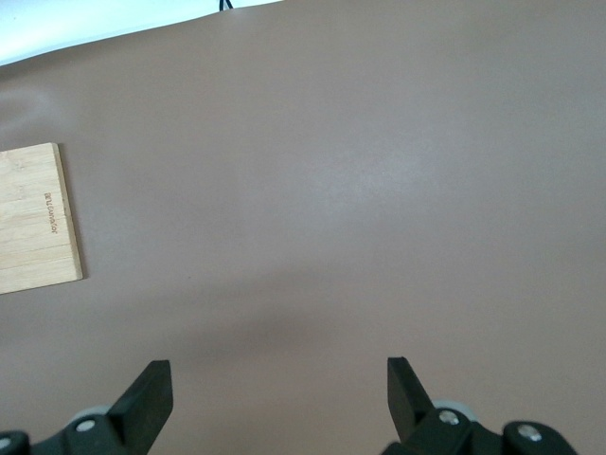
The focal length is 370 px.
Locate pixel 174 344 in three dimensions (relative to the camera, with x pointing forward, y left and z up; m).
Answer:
(0.633, 0.227, -0.200)

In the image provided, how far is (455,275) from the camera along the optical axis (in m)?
0.61

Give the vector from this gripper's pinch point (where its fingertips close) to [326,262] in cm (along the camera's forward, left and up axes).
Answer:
(45.5, -4.6, 0.4)

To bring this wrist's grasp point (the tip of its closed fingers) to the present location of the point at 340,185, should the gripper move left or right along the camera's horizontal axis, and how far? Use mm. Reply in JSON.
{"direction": "right", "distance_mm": 69}

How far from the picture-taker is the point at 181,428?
0.64 meters

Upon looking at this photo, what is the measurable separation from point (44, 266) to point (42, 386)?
0.21m

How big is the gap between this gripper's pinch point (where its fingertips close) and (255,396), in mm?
524

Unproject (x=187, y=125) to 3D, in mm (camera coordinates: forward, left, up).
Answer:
(624, 202, 177)

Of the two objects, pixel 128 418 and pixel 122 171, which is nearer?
pixel 128 418

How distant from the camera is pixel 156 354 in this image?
24.96 inches

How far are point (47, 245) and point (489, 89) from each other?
79.0 centimetres

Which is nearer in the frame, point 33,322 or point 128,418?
point 128,418

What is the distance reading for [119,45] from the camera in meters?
0.63

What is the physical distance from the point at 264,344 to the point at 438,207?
375 millimetres

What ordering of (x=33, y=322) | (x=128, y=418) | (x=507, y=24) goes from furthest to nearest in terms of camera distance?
1. (x=33, y=322)
2. (x=507, y=24)
3. (x=128, y=418)

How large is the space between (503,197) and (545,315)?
209 millimetres

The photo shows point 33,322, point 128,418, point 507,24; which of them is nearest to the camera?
point 128,418

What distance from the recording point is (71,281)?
628 mm

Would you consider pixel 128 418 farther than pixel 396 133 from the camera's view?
No

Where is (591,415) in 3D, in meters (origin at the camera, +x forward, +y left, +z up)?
(0.606, -0.476, -0.310)

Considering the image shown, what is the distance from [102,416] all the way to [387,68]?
626mm

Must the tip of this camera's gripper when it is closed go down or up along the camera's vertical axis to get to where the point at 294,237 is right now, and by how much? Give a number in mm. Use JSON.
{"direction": "up", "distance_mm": 45}

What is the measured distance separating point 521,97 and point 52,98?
79.8 centimetres

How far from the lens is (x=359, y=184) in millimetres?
614

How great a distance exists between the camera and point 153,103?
0.63 metres

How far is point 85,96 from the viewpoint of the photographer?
63.1 cm

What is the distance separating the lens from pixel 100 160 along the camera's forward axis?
632 mm
